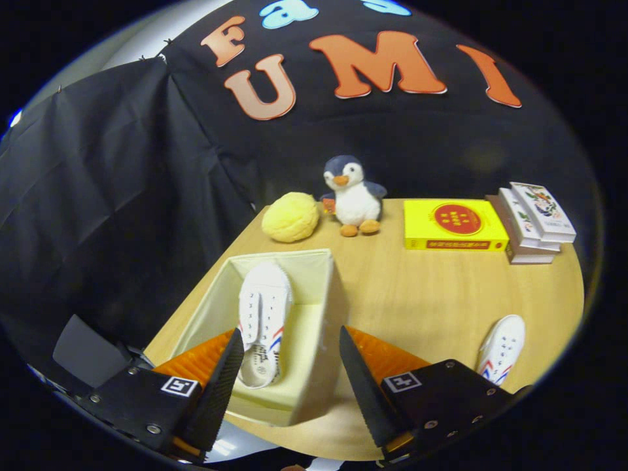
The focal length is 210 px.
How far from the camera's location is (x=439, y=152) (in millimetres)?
563

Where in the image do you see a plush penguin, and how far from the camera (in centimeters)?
(353, 195), 53.4 centimeters

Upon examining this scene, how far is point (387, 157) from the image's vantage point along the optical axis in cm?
67.1

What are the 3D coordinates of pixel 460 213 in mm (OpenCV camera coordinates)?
(388, -69, 466)

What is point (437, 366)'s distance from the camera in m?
0.071

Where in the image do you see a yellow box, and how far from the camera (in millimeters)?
(455, 226), 437 millimeters

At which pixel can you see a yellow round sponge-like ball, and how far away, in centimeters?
(290,217), 56.6 centimeters

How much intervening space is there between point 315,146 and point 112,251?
1.031 m

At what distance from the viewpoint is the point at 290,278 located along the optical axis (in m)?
0.351

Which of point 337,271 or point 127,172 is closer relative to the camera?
point 337,271

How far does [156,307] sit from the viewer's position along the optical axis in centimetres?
83.6

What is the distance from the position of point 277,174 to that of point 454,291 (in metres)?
0.877

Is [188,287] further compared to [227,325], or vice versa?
[188,287]

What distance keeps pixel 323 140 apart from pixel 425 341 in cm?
77.0

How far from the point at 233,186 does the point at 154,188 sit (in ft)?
1.344

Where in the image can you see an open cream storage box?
(314, 328)

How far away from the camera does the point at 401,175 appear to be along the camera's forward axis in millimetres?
694

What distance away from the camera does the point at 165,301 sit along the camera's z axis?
2.917ft

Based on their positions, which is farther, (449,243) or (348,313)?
(449,243)

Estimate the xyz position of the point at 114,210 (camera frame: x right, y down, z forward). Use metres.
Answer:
(-0.871, -0.144, 0.635)

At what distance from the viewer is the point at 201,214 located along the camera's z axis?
981mm

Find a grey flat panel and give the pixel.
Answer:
(88, 356)
